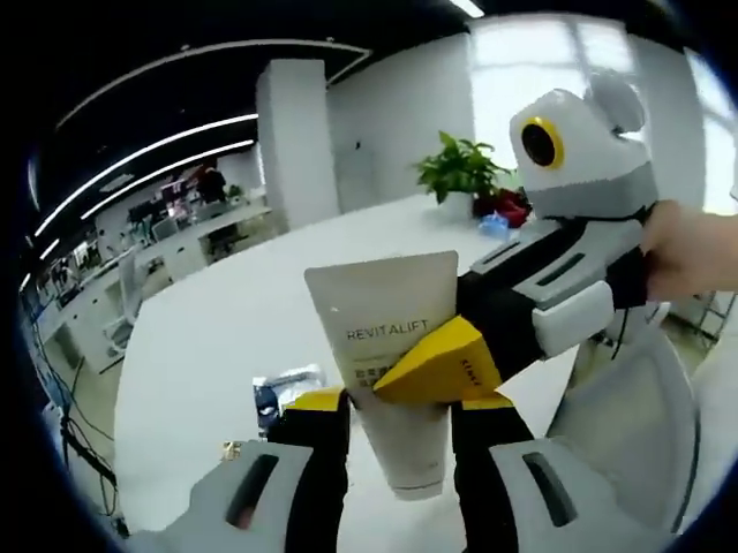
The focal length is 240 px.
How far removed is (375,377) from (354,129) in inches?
137.68

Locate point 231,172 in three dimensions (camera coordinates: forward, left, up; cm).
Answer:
(432.0, 373.6, 258.8)

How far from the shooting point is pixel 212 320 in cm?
48.6

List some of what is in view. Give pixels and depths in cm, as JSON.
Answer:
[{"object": "potted plant", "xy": [461, 167], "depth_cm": 88.8}, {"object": "cream tube", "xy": [386, 305], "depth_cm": 8.4}, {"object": "white table", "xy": [219, 334], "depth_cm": 43.8}]

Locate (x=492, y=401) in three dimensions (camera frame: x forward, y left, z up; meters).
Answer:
(0.083, -0.040, -0.046)

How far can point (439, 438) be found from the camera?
0.114 m

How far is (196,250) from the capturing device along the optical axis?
1644mm

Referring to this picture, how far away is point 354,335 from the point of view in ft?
0.286

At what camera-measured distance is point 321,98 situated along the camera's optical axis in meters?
2.147

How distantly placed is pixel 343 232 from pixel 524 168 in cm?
93.7

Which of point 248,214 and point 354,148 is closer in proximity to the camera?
point 248,214

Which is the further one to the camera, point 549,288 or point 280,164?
point 280,164

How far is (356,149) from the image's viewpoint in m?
2.945

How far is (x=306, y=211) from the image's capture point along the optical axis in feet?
8.812

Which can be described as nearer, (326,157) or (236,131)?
(326,157)

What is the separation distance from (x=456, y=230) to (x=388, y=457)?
854 mm

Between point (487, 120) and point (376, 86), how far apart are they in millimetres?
1525

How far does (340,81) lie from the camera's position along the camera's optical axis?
2581 mm
